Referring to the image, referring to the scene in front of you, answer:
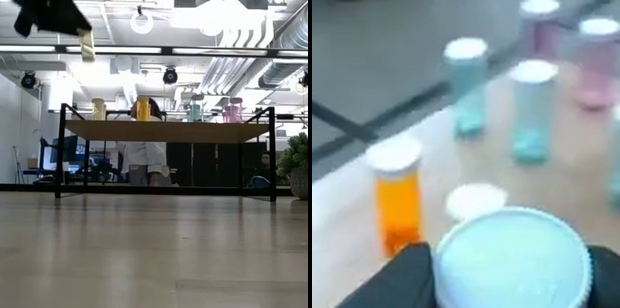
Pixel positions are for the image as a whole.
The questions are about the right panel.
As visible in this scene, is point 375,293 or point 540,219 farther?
point 540,219

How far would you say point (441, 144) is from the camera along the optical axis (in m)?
0.42

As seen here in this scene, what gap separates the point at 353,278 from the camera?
1.048ft

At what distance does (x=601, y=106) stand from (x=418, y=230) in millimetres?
195

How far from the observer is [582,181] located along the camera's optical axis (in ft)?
1.26

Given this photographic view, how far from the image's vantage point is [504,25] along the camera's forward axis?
3.02 metres

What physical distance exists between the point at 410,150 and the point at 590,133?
0.17m

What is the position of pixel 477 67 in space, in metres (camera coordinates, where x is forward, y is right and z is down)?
(0.408, 0.008, -0.056)

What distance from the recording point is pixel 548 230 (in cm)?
10.6

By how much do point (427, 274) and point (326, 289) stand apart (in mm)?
237

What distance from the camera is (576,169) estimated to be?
1.297 feet

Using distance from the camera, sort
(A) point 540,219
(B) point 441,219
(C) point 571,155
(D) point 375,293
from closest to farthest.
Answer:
(D) point 375,293 < (A) point 540,219 < (B) point 441,219 < (C) point 571,155

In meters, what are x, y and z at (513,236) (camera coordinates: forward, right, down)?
(0.105, 0.008, 0.014)

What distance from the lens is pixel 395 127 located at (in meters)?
2.29

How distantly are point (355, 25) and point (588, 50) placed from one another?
2775mm

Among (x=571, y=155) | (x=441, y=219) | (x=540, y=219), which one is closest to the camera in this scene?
(x=540, y=219)

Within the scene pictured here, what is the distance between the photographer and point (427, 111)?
2.38m

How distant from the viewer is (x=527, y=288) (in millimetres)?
96

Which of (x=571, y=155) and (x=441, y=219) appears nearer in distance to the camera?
(x=441, y=219)

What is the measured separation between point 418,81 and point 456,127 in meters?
2.18

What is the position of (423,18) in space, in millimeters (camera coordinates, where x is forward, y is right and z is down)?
(3146, -212, -684)
